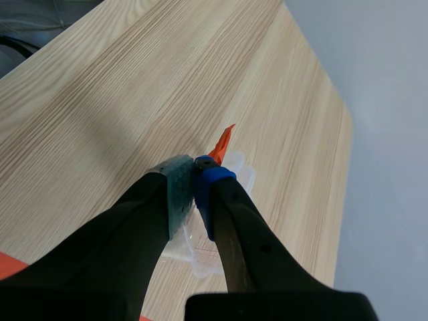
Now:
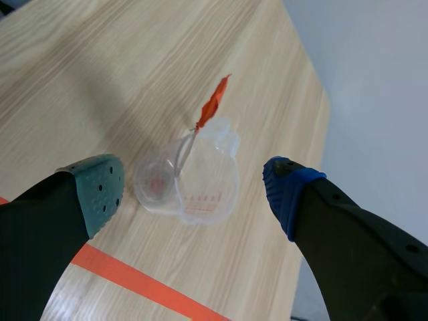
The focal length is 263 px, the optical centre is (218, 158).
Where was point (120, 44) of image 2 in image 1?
[127, 82]
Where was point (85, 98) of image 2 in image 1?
[92, 141]
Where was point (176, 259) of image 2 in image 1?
hidden
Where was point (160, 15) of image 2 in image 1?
[168, 48]
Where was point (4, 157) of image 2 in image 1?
[9, 212]
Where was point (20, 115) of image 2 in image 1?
[25, 166]
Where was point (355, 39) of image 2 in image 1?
[375, 50]
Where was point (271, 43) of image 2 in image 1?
[286, 63]
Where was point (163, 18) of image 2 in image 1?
[171, 51]
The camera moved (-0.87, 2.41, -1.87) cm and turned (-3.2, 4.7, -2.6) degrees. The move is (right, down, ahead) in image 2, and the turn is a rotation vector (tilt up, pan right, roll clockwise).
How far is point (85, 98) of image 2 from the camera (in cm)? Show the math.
In image 1: (92, 141)
Lens distortion: small
Without the rotation = (92, 141) rotated by (3.2, -4.7, 2.6) degrees = (65, 119)
Shift in y = 119 - 98 = 21 px
Pixels from centre = 119 - 158 = -39 px
Depth = (focal length · move down - pixels from centre · move ahead) / shift = (263 · 2.41 - (-39) · (-1.87)) / 21 = (633.83 - 72.93) / 21 = 560.9 / 21 = 26.7 cm
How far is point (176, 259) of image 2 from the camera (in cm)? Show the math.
In image 1: hidden, so can't triangulate
Estimated depth ≈ 32.1 cm
